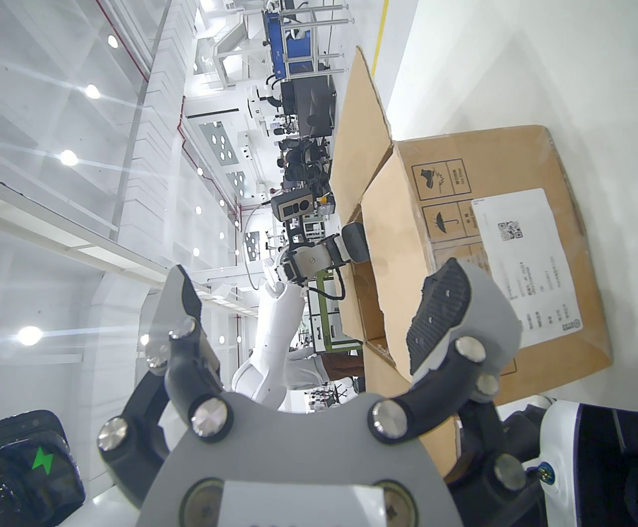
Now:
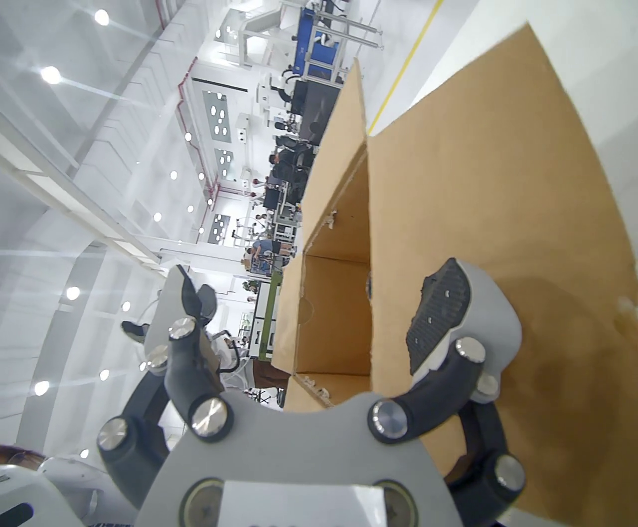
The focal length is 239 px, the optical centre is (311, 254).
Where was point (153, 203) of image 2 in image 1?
[189, 241]
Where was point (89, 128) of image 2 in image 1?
[115, 192]
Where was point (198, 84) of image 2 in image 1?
[193, 120]
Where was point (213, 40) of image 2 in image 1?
[193, 75]
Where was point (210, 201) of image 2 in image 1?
[237, 223]
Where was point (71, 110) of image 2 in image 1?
[96, 181]
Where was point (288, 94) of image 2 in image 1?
[278, 98]
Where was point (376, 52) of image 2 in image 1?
[348, 27]
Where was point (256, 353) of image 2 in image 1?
[322, 348]
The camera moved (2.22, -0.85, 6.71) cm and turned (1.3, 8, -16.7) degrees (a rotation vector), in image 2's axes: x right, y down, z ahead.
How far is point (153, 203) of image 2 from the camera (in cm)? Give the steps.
In image 1: (189, 241)
Lens distortion: small
Without the rotation = (189, 241) rotated by (-1.3, -8, 16.7) degrees = (153, 203)
Parallax in x = 153 - 153 = 0 px, too small to triangulate
Depth ~ 553.1 cm
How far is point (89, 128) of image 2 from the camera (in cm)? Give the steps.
In image 1: (115, 192)
Lens distortion: too large to triangulate
Depth ~ 396.9 cm
